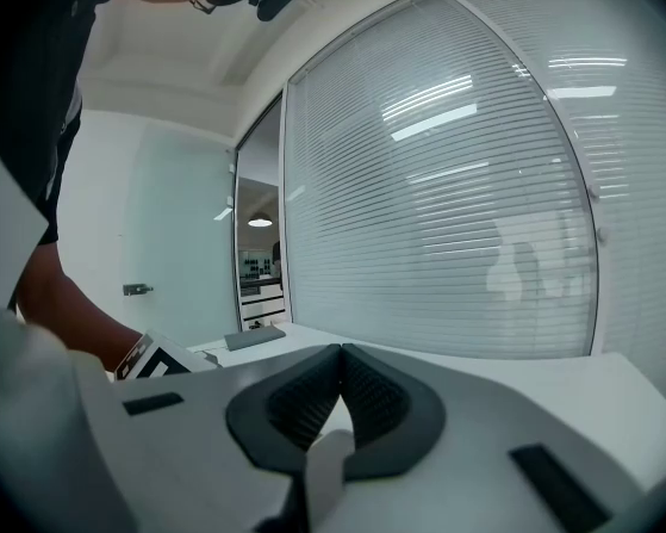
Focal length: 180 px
Judging by eye, the point at 503,247 is 32 centimeters from the camera.
Judging by eye, the point at 191,191 is 121 centimeters from the camera.
Judging by eye, the point at 241,360 is 50 centimeters from the camera.
